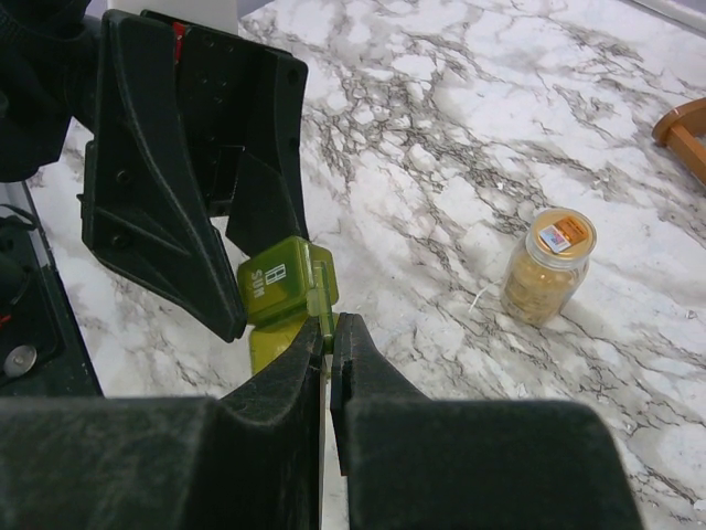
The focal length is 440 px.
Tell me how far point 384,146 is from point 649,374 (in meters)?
0.310

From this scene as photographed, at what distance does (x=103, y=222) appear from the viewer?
0.589ft

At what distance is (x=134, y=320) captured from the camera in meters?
0.397

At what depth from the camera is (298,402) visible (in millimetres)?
75

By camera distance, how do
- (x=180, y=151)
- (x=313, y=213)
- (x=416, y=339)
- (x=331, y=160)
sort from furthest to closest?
(x=331, y=160), (x=313, y=213), (x=416, y=339), (x=180, y=151)

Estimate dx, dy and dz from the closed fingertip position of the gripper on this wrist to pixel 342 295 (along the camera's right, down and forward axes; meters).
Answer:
(-0.004, 0.006, 0.229)

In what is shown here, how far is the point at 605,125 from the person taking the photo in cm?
42.8

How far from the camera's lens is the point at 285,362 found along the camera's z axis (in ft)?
0.320

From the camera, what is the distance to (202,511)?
30 mm

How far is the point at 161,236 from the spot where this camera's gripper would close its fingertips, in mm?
81

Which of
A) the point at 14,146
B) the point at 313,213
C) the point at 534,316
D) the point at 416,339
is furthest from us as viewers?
the point at 313,213

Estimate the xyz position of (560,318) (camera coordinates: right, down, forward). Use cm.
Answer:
(16.2, 4.0, 34.0)

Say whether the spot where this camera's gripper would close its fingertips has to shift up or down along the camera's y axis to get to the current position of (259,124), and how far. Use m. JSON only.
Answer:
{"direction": "up", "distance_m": 0.087}

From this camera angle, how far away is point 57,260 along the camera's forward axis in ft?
1.464

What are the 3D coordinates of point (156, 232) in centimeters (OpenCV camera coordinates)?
(-8.1, -1.4, 17.6)

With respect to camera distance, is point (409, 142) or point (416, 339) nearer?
point (416, 339)

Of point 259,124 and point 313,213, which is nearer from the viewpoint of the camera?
point 259,124

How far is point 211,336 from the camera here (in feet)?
1.240

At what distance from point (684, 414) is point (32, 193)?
0.664 metres

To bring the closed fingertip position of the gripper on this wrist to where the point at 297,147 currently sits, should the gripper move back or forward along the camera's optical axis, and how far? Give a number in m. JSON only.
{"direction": "forward", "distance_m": 0.064}

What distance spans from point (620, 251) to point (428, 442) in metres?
0.394

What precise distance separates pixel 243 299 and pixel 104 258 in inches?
2.43

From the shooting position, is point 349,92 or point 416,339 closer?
point 416,339

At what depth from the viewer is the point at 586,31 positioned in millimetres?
499

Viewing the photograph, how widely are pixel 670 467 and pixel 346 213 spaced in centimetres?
31.4

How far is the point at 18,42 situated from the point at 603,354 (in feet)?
1.315

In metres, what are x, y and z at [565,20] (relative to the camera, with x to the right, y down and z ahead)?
(0.252, -0.295, 0.514)
